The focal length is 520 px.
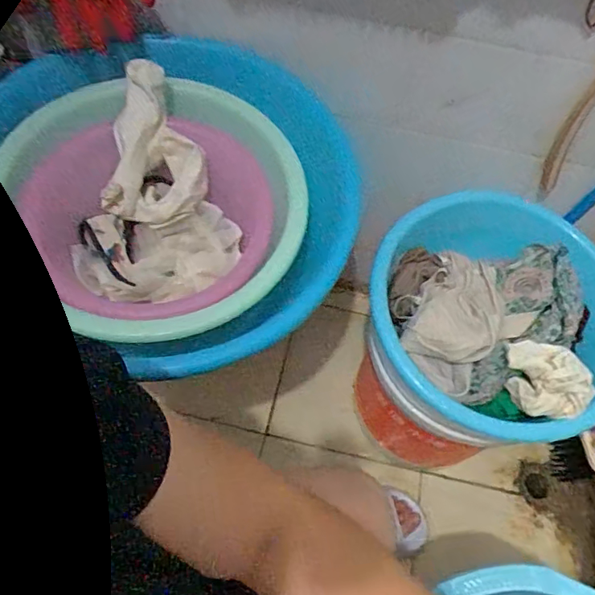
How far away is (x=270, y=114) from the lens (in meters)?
0.70

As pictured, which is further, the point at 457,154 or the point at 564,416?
the point at 457,154

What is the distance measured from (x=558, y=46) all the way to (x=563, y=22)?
0.03 meters

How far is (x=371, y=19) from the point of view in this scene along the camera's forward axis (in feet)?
2.01

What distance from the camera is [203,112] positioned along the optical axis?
0.67 metres

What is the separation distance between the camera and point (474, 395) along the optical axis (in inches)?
25.72

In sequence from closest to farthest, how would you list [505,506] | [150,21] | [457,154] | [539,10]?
[539,10]
[150,21]
[457,154]
[505,506]

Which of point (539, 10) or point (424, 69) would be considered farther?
point (424, 69)

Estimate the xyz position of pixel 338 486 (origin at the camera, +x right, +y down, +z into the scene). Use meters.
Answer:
(0.040, 0.185, 0.512)

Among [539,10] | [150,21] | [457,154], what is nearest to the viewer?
[539,10]

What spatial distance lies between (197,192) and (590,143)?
21.11 inches

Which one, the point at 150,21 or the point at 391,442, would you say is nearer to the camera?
the point at 150,21

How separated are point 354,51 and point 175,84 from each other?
0.23 m

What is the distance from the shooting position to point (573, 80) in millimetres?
649

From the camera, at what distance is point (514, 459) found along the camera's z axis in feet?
3.23

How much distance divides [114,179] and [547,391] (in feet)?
1.91

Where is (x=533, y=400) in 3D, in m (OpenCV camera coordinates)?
(0.273, 0.119, 0.601)

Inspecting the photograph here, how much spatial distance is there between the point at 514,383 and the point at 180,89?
55.0 centimetres

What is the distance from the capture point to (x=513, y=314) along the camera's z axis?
655 millimetres

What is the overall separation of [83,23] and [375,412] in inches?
30.21

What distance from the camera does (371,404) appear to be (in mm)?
970

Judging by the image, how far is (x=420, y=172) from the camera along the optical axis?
2.740 feet

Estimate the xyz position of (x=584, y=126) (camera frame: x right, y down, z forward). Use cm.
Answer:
(38.1, -22.7, 69.2)
